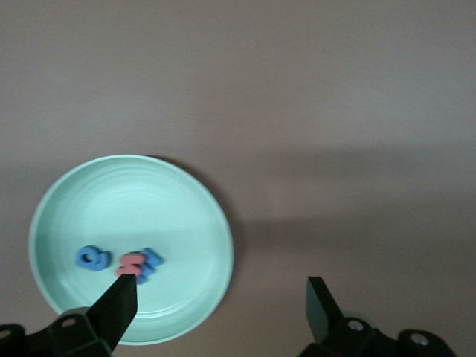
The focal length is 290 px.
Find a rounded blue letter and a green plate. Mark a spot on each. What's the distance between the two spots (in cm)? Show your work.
Rounded blue letter: pixel (91, 259), depth ≈ 30.6 cm
Green plate: pixel (134, 193), depth ≈ 29.9 cm
Offset across the image ≈ 8.5 cm
Depth offset = 30.6 - 29.9 = 0.7 cm
Straight-line distance = √(offset across the image² + depth offset²) = √(8.5² + 0.7²) = 8.5 cm
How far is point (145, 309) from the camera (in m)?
0.316
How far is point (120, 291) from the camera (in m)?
0.130
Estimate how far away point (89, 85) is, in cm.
28.7
